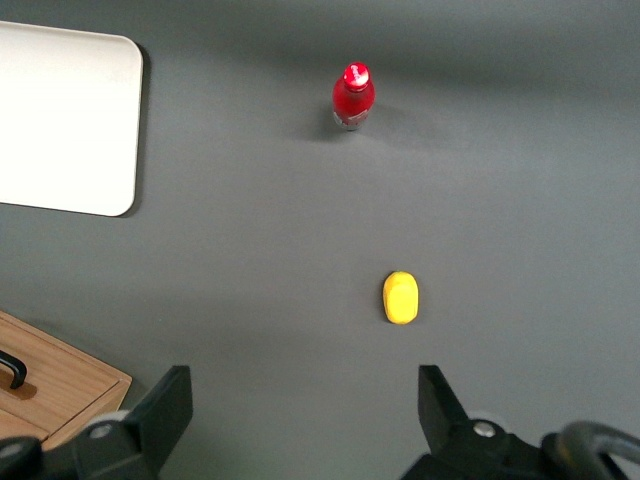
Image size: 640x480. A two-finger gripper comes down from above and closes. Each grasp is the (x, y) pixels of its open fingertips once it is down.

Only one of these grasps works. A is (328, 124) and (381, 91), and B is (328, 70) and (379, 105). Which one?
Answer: B

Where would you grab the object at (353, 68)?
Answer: [[327, 92], [383, 84]]

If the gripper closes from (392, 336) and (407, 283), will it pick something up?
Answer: No

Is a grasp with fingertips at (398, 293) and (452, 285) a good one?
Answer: No

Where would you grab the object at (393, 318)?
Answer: [[375, 295], [421, 294]]

